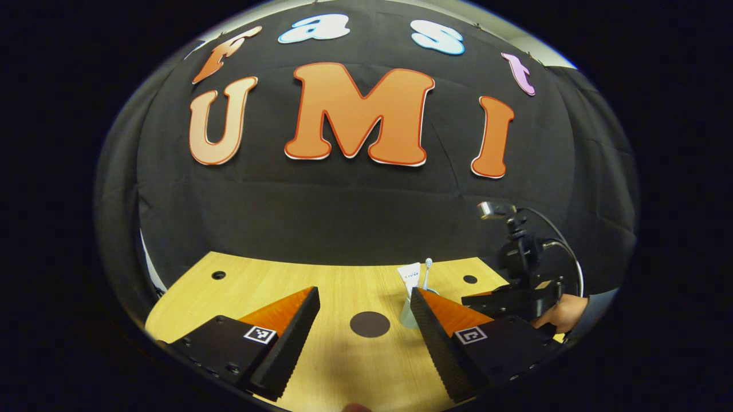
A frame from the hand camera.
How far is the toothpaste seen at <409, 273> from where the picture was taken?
approximately 352 mm
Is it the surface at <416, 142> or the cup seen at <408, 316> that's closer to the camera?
the cup seen at <408, 316>
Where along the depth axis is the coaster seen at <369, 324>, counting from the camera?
approximately 378 mm
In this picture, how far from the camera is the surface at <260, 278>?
approximately 497 mm
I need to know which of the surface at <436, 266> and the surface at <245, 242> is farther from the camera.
the surface at <436, 266>
